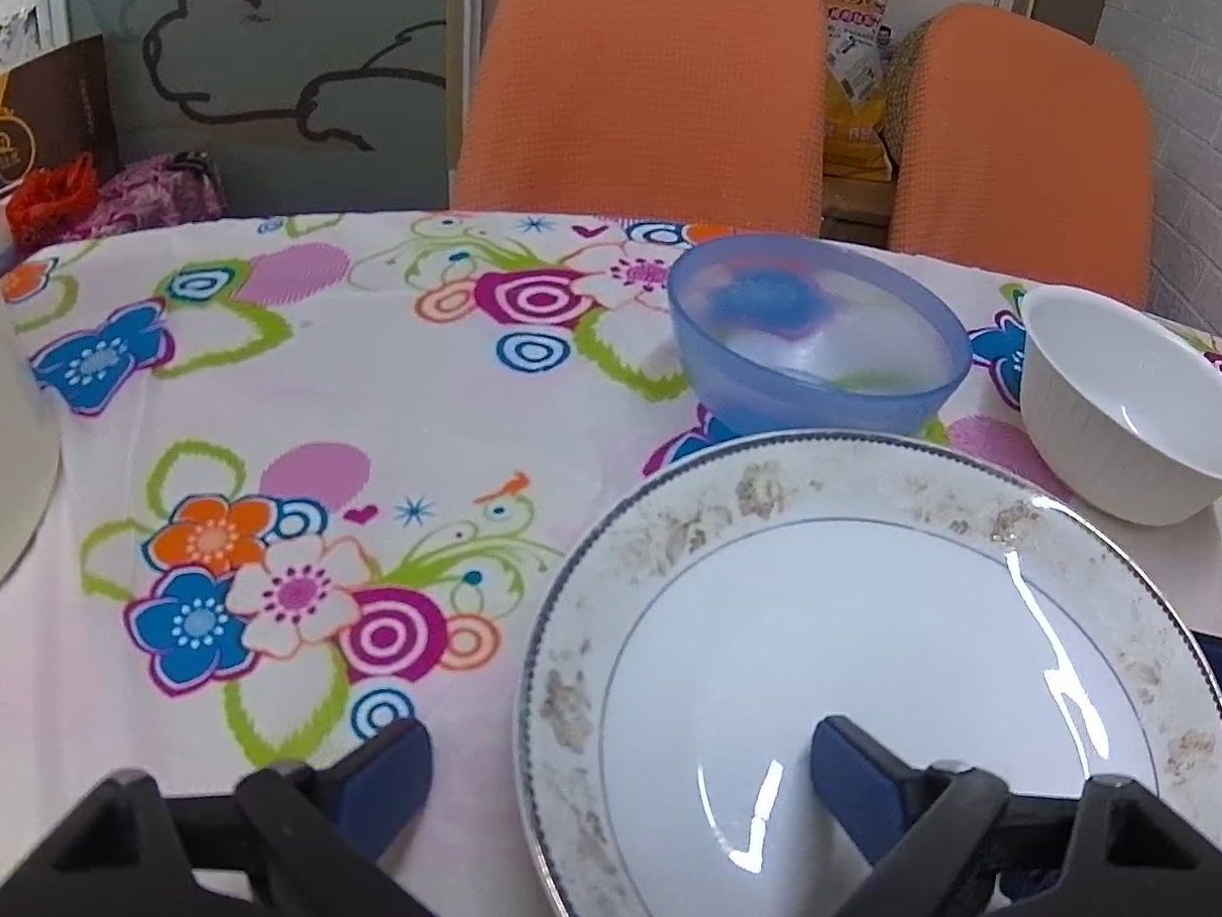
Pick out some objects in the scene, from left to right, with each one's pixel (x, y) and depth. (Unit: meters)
blue plastic bowl: [772, 332]; 0.253 m
orange chair: [1027, 148]; 0.664 m

